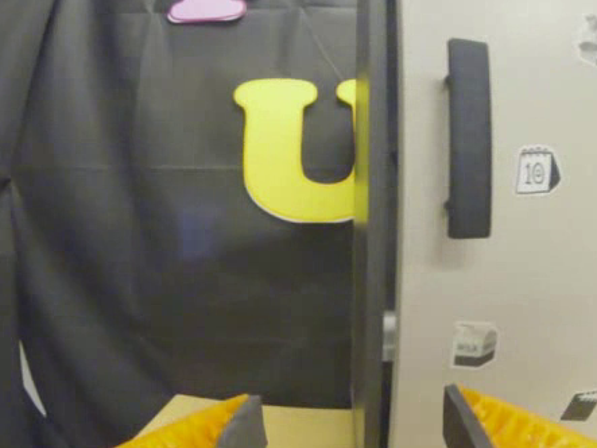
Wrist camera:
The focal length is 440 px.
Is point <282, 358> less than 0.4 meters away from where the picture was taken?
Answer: No.
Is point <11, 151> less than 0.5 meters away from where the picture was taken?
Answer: No.
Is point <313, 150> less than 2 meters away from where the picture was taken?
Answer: Yes.
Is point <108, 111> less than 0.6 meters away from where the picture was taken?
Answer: No.
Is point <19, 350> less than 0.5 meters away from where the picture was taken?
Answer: No.
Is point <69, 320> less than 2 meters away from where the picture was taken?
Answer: Yes.
